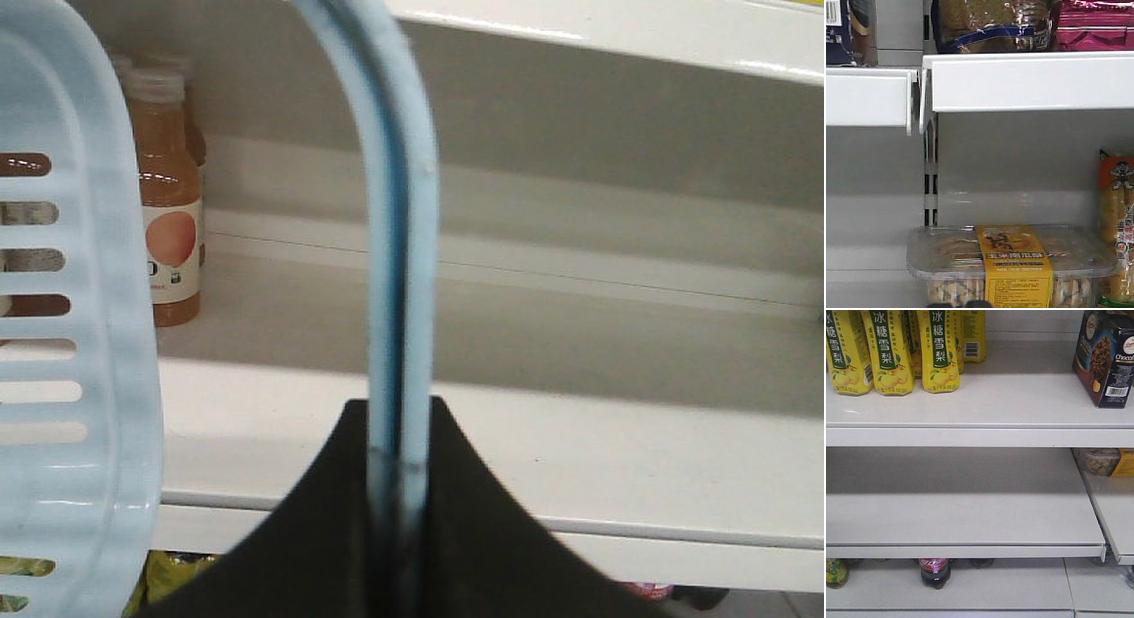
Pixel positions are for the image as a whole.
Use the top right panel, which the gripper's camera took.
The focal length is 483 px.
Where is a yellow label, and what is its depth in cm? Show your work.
Pixel: (1014, 278)
Endpoints: (985, 282), (1052, 273)
Size in the image = sqrt((1052 - 985)^2 + (282 - 273)^2) = 68 px
True size ≈ 7.2 cm
Distance from the camera = focal length * true size / size in the image = 483 * 7.2 / 68 = 51.1 cm
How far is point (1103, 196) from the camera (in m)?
0.624
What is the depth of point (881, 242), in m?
0.677
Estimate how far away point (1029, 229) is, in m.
0.629
